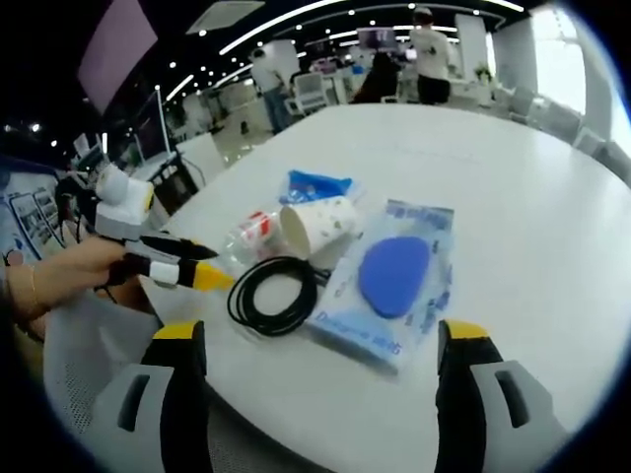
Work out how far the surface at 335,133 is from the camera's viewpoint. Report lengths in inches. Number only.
25
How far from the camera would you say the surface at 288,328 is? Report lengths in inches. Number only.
8
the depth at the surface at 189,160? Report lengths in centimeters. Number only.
162
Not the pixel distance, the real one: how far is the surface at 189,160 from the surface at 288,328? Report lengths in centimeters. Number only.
201
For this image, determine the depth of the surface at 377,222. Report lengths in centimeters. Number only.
28
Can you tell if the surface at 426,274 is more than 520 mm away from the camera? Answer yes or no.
no
